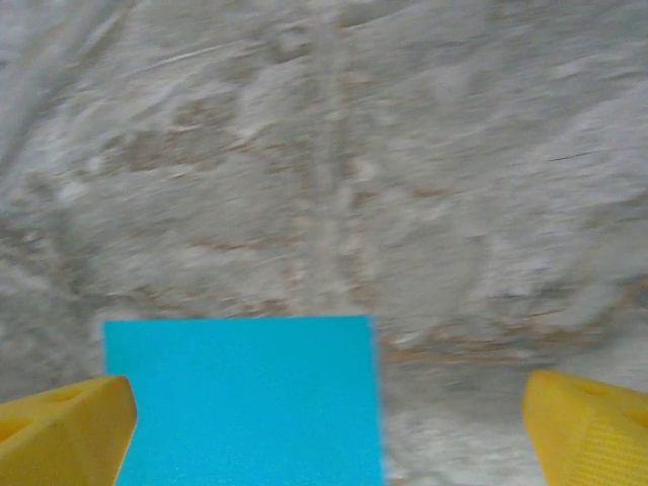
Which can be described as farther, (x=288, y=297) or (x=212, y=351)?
(x=212, y=351)

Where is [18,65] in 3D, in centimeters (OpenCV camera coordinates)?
(-25.1, -14.6, 32.1)

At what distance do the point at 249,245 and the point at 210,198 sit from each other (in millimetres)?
39

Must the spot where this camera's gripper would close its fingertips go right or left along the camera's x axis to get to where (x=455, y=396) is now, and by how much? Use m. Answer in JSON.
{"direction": "right", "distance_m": 0.054}

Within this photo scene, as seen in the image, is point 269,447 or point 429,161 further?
point 269,447

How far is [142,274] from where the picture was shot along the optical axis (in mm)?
254

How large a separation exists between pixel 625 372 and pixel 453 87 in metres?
0.13

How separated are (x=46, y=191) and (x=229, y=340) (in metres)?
0.20

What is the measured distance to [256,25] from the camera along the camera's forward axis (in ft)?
0.71

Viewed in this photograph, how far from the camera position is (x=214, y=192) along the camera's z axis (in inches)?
8.98

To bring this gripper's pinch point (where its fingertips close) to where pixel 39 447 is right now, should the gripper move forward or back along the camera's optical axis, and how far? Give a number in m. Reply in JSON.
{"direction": "back", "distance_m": 0.028}

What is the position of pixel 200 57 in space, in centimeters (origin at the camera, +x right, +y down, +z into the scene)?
(-7.4, -11.1, 23.4)

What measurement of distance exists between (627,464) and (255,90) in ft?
0.70

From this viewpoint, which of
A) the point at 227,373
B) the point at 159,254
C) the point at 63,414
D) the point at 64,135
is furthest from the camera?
the point at 64,135

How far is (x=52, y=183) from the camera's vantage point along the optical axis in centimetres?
29.9

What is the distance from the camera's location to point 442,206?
0.17m

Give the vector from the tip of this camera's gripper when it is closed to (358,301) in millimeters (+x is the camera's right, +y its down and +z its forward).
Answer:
(15, -8, 95)

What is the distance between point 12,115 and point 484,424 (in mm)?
406

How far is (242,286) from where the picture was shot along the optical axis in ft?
0.72

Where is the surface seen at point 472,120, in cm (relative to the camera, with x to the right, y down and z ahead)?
(6.2, -5.2, 16.7)

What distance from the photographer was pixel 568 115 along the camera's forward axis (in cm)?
15.1

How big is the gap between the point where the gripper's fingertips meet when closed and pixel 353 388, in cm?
10.2

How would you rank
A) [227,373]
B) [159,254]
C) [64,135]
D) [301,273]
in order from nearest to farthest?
1. [301,273]
2. [227,373]
3. [159,254]
4. [64,135]

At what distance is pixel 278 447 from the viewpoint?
20.6 centimetres

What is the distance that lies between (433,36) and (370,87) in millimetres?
35

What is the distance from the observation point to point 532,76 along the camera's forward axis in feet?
0.51
